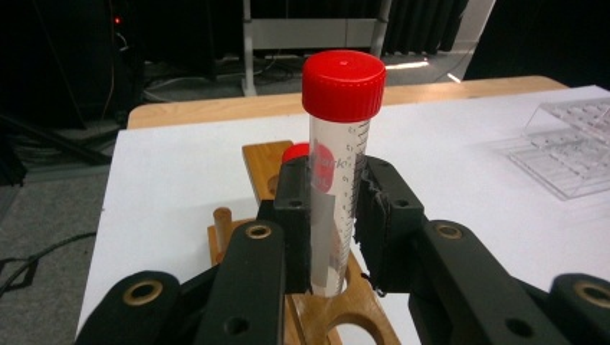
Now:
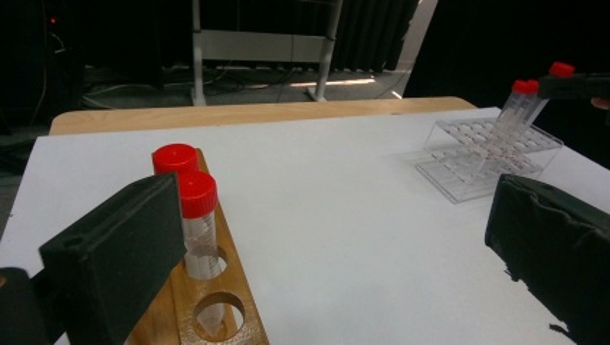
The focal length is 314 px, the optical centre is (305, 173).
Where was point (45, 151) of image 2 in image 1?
[127, 145]
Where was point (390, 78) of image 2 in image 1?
[445, 60]
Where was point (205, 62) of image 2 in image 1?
[255, 52]
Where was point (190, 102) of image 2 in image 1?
[241, 93]
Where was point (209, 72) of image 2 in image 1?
[258, 62]
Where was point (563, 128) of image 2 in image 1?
out of view
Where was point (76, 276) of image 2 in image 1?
on the gripper
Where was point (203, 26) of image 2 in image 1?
[253, 16]
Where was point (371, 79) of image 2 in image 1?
[425, 62]
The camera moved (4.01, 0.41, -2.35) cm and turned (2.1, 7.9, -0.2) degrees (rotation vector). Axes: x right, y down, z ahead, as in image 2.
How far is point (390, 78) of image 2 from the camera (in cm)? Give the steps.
In image 1: (445, 60)
Lens distortion: small
With the camera's turn undone = (445, 60) rotated by (-2.1, -7.9, 0.2) degrees = (395, 78)
Shift in x = 395 - 390 = 5 px, too small to triangulate
Estimated depth: about 262.5 cm
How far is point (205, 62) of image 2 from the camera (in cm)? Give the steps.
In image 1: (255, 52)
Lens distortion: small
With the camera's turn undone = (255, 52) rotated by (-2.1, -7.9, 0.2) degrees = (211, 61)
Shift in x = 211 - 205 = 6 px, too small to triangulate
Estimated depth: about 208.4 cm
